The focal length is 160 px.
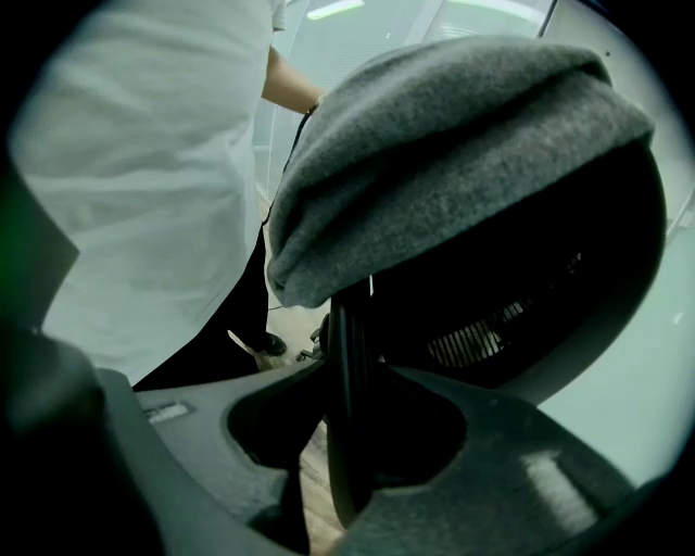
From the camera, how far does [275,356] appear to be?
1.01m

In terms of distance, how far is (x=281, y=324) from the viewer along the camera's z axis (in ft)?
3.81

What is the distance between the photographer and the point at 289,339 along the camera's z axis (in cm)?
110.7
